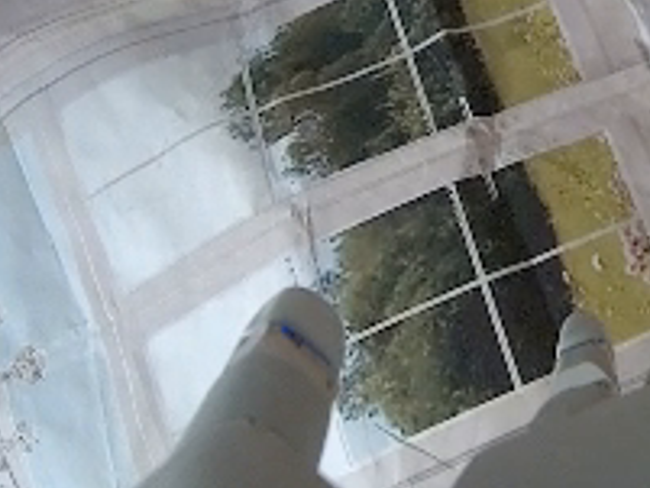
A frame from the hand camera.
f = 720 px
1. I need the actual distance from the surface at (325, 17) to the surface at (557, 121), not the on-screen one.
Around 21.8cm.
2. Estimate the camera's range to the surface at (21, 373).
Estimated at 70.7cm.
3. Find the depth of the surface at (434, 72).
Looks like 57.3cm.
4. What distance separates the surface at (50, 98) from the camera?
Close to 70.9cm.
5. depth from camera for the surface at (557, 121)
Approximately 53.2cm.
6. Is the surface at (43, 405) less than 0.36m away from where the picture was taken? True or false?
false
